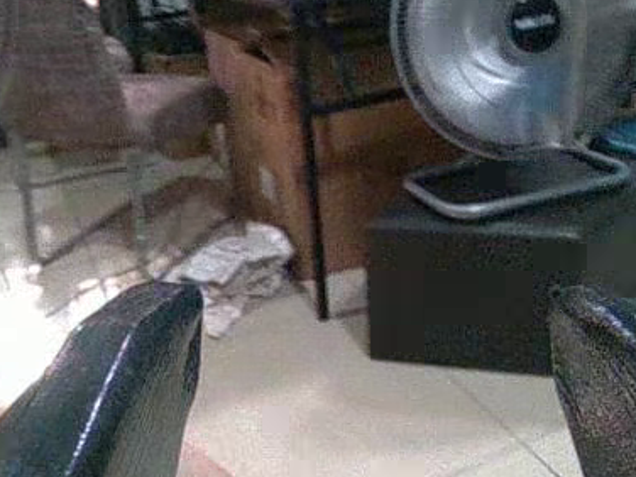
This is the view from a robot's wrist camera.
Work out how far the surface at [312, 213] is from the camera's viewpoint. Use inches. Tell me briefly.
52.7 inches, roughly.
Is the surface at [525, 433] nearer than 20 inches to the camera or not?
no
Tell me the distance from the camera to the surface at [513, 49]. Use inches. Tell me briefly.
43.8 inches, roughly.
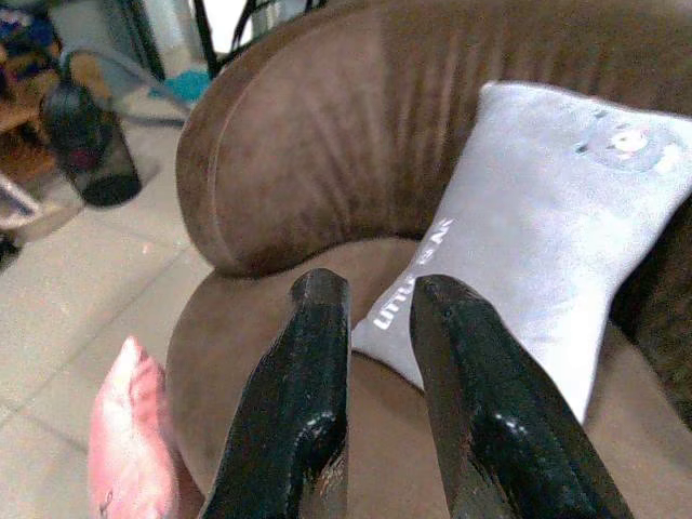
Work out how far the surface at [267, 94] is from the camera's viewpoint. Use inches. Tell me briefly.
23.2 inches, roughly.
Is the surface at [355, 200] nearer than 58 inches to the camera or not?
yes
Tell me the distance from the camera to the surface at [121, 355]. Use inches. Tell me briefly.
24.9 inches, roughly.
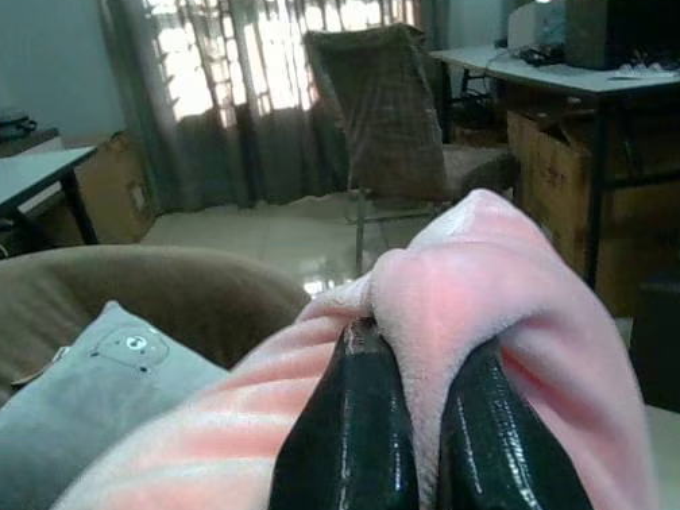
Work out how far the surface at [479, 463] is from the camera's viewpoint. Use inches. Tell me briefly.
2.4 inches, roughly.
Is the surface at [224, 335] nearer than 60 inches to the camera or not?
yes
Tell me the distance from the camera to the surface at [201, 265]. Use inches. Tell me briefly.
30.1 inches, roughly.
